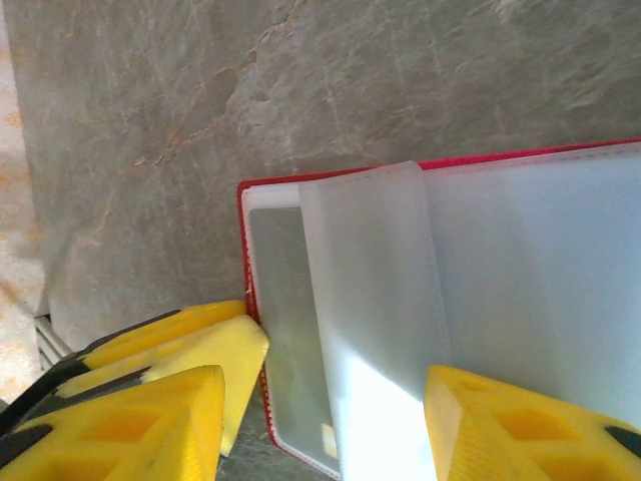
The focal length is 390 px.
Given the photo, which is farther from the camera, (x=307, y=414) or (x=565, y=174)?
(x=307, y=414)

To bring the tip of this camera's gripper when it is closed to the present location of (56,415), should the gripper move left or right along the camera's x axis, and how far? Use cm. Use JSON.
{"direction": "left", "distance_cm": 4.7}

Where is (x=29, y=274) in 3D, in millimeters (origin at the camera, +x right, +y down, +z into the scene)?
(-377, 47, 495)

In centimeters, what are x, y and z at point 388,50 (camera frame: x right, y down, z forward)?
(1.6, -4.8, 10.0)

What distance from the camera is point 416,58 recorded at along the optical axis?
0.095 meters

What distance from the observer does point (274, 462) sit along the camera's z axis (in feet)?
0.541

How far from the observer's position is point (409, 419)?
0.096 m

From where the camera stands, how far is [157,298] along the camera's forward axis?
22.4cm

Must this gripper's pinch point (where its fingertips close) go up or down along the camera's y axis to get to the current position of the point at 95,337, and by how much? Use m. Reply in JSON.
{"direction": "down", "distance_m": 0.049}

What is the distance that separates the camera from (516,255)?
8.2cm

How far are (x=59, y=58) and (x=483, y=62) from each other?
0.317 metres

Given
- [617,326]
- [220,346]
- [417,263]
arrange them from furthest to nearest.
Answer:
[220,346] > [417,263] > [617,326]

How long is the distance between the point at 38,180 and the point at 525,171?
1.476ft

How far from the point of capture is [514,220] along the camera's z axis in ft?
0.268

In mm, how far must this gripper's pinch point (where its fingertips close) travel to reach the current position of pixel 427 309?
30

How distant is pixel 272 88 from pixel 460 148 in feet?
0.231

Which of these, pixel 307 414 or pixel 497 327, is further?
pixel 307 414

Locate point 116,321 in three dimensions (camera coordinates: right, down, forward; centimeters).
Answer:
(-15.1, 6.1, 28.2)

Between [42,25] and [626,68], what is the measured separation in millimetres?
383

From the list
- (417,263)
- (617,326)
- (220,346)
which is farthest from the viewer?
(220,346)

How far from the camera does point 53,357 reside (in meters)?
0.459

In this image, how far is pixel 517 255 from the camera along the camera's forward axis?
0.082 meters

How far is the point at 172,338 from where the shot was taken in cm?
14.8

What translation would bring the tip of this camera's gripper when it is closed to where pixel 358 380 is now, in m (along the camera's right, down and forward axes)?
(0.009, 0.003, 0.010)

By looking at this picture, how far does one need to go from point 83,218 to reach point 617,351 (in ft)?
1.093
